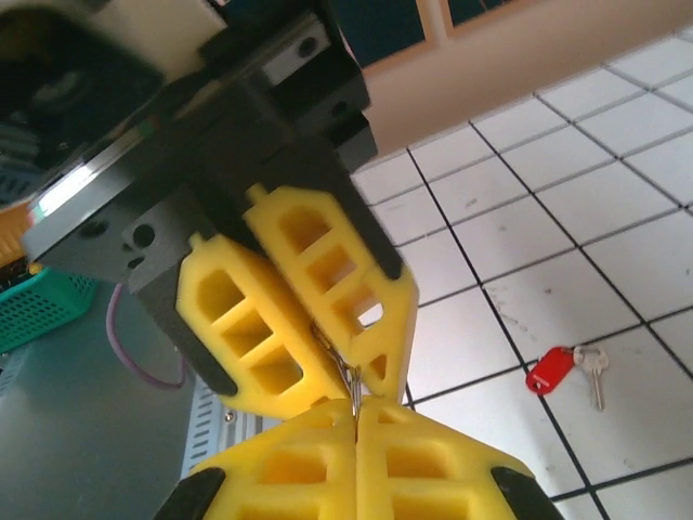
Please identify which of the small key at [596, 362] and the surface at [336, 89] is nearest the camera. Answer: It looks like the surface at [336, 89] is nearer.
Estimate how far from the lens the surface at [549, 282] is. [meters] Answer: Approximately 0.401 m.
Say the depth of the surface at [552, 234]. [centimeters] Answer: 43.8 cm from the camera.
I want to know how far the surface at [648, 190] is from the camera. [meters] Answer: About 0.430 m.
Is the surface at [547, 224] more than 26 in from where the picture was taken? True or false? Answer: false
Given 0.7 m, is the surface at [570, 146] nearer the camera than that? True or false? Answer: true
